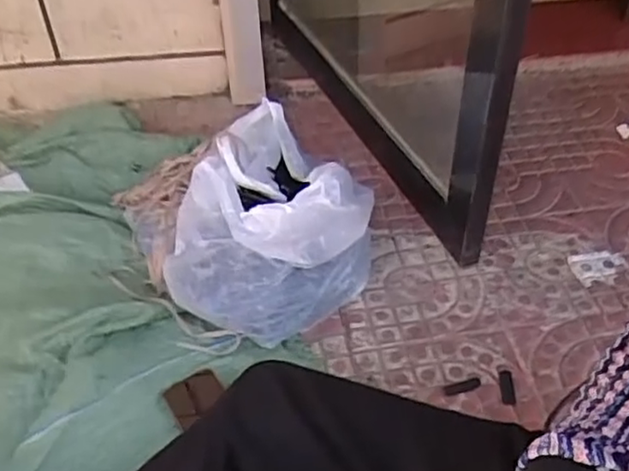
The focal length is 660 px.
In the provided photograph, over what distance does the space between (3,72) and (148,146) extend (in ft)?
1.232

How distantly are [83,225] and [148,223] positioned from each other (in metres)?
0.126

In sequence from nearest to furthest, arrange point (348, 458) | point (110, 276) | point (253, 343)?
point (348, 458) < point (253, 343) < point (110, 276)

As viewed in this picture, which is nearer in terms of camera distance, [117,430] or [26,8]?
[117,430]

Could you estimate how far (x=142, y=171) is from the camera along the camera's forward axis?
130.6 cm

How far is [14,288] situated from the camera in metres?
1.111

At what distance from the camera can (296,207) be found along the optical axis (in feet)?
2.986

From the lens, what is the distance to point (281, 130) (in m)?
1.242

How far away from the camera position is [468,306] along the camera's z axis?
1.084m

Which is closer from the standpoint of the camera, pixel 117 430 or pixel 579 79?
pixel 117 430

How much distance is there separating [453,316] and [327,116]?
26.27 inches

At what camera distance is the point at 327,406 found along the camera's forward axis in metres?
0.581

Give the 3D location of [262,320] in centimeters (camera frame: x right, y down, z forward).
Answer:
(-7.8, 12.9, 99.3)

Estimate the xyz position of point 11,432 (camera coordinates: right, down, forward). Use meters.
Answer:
(-0.400, 0.261, 0.896)

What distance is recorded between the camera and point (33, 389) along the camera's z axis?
0.948m

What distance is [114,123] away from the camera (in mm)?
1329

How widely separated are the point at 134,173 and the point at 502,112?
724 mm

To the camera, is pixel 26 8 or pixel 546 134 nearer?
pixel 26 8

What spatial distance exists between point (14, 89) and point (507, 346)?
1.153 metres

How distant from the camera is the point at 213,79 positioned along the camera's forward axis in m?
1.590

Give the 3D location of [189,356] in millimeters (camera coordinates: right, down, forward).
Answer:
(-186, 181, 995)

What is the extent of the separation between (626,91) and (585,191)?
50.9 centimetres

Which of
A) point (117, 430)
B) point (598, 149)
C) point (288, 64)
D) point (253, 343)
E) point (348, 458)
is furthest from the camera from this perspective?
point (288, 64)
